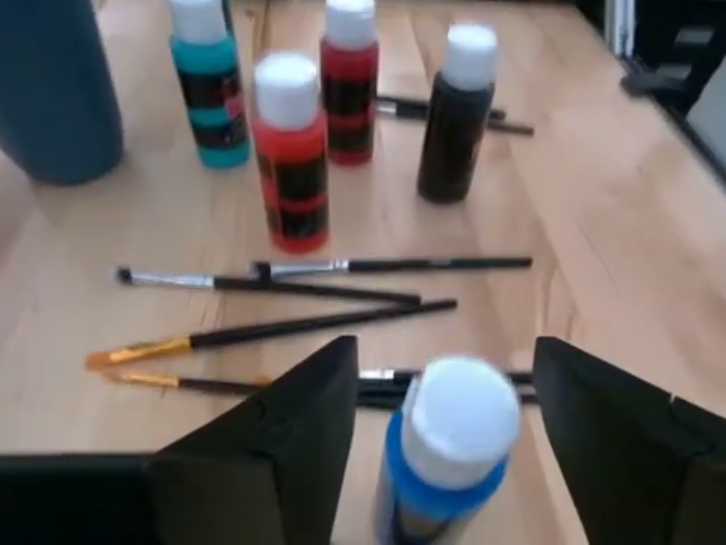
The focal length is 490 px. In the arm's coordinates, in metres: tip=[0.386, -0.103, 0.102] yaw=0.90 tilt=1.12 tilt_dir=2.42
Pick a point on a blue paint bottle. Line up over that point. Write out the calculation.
Blue paint bottle: pixel (445, 432)
Going straight down, the gripper lands at: (445, 378)
Error right in the picture ≈ 0.000 m
Error up in the picture ≈ -0.013 m
Picture right, in the arm's axes = (cos(yaw), sin(yaw)) = (cos(0.90), sin(0.90)) = (0.622, 0.783)
Picture up, in the arm's axes = (-sin(yaw), cos(yaw)) = (-0.783, 0.622)
Move = error right × picture right + error up × picture up = 0.000 × (0.622, 0.783) + (-0.013) × (-0.783, 0.622) = (0.010, -0.008) m
Target = tip + move = (0.386, -0.103) + (0.010, -0.008) = (0.396, -0.111) m
Distance to move = √(0.010² + (-0.008)²) = 0.013 m
Lined up already (within 0.02 m)? 0.013 < 0.02, so yes
